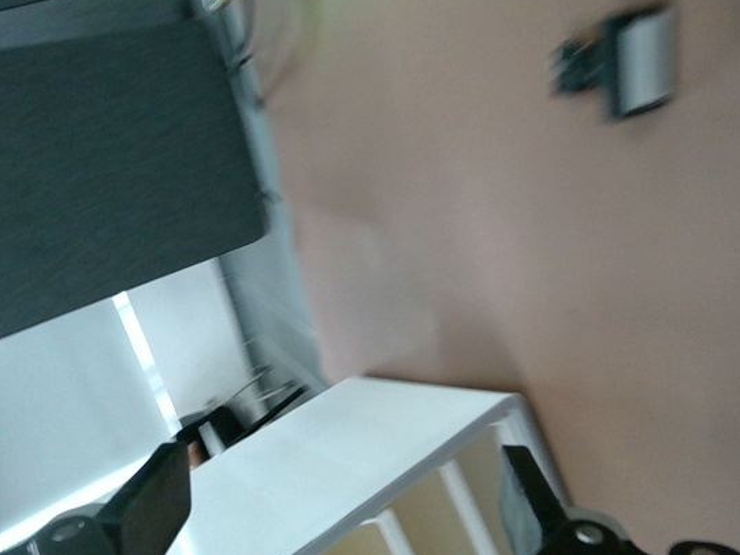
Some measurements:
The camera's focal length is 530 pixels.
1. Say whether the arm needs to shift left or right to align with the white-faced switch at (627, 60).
right
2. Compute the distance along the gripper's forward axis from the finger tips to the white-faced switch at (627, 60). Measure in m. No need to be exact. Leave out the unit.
0.10
